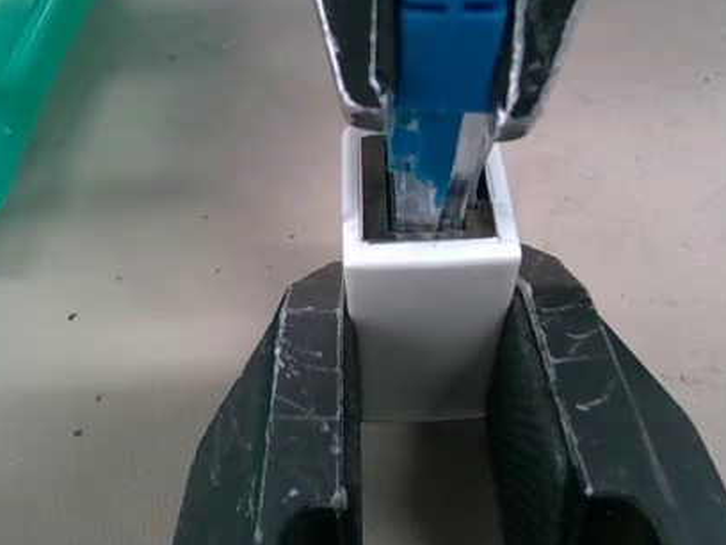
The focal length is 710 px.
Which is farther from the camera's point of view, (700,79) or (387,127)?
(700,79)

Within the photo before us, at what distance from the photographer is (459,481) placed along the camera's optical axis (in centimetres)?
8.7

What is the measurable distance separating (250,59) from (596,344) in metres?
0.09

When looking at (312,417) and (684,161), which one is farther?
(684,161)

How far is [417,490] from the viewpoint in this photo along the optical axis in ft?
0.28

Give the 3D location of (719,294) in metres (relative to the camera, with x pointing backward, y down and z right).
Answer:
(-0.102, 0.003, 0.052)

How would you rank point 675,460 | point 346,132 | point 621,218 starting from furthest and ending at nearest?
point 621,218, point 346,132, point 675,460

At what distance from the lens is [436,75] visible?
0.06m

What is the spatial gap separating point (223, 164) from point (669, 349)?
0.08 metres

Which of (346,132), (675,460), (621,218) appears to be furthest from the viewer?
(621,218)

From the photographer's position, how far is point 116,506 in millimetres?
89

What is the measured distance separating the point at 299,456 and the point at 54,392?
5.3 cm

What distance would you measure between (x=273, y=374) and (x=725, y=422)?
2.40 inches

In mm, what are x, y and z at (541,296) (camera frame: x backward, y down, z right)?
(-77, 3, 19)

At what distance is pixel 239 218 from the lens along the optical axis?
114mm

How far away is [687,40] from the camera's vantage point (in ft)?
0.44

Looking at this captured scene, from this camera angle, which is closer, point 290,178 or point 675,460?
point 675,460

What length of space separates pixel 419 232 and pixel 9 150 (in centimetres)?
6.2

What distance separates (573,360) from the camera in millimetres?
68

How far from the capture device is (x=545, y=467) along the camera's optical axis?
64 mm

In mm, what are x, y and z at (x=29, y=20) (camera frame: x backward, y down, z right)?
(-104, -39, -51)

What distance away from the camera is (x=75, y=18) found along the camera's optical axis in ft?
0.38
